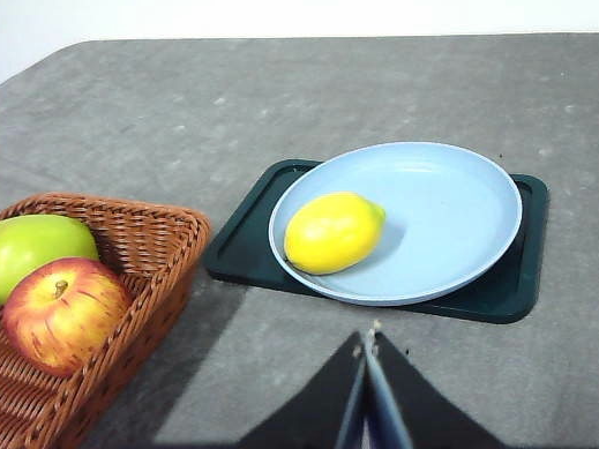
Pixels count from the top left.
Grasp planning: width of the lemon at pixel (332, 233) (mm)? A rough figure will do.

77 mm.

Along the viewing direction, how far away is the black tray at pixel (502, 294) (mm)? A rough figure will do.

365 mm.

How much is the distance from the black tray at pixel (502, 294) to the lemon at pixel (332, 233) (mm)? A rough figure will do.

127 mm.

